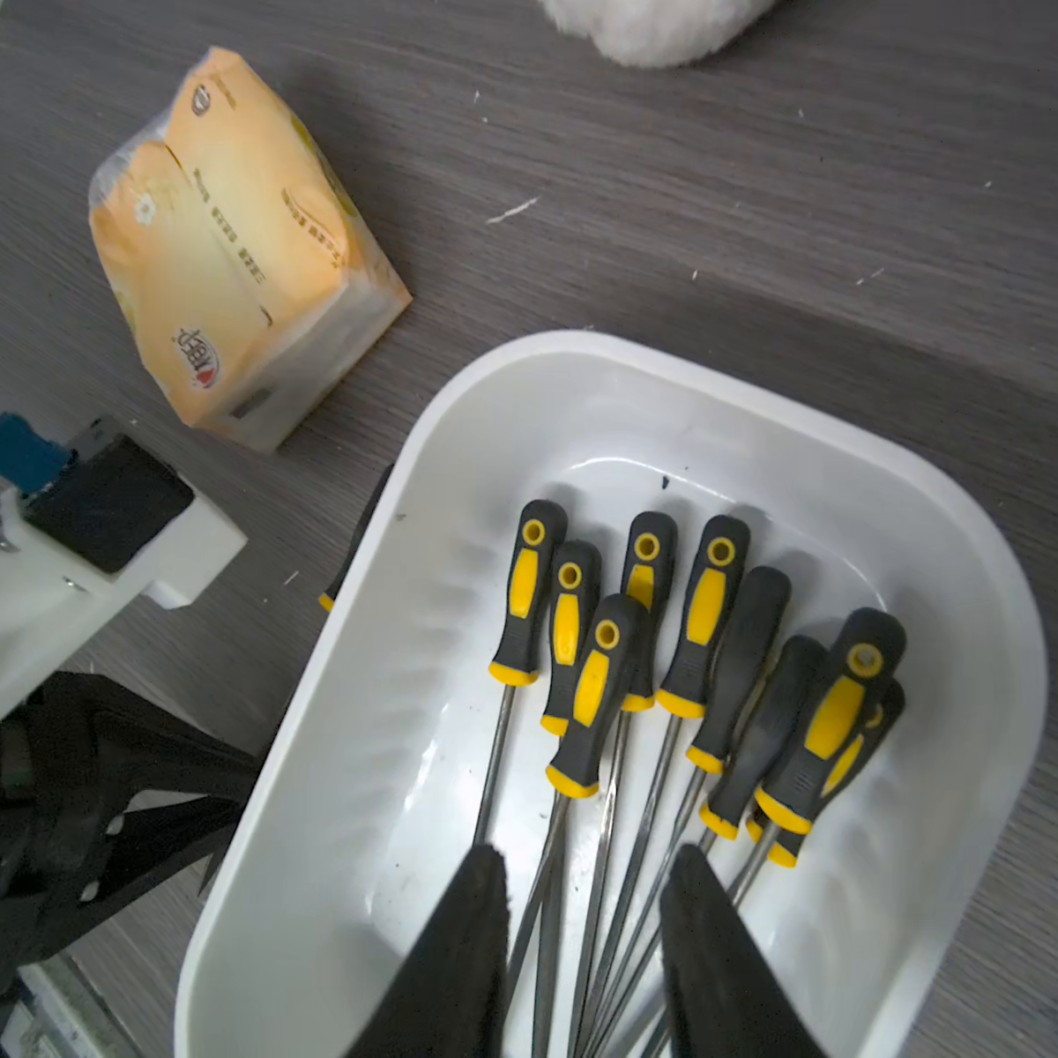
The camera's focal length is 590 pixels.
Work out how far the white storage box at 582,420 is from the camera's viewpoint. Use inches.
The white storage box at 582,420 sits about 7.6 in away.

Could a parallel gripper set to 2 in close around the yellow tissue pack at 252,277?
No

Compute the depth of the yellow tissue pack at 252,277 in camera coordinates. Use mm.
Around 229 mm.

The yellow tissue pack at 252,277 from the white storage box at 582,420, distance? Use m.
They're about 0.145 m apart.

